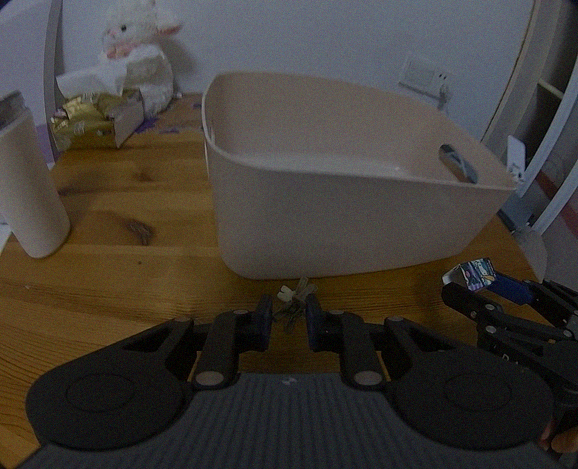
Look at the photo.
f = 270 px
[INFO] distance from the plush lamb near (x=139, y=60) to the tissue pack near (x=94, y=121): 0.121 m
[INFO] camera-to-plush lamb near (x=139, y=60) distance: 0.304 m
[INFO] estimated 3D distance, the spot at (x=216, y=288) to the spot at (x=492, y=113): 0.921 m
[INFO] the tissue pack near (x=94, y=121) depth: 0.280 m
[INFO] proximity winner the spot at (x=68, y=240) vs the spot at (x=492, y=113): the spot at (x=68, y=240)
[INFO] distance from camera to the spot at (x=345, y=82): 0.281 m
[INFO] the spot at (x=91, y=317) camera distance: 0.162 m
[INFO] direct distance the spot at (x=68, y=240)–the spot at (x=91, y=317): 0.096 m
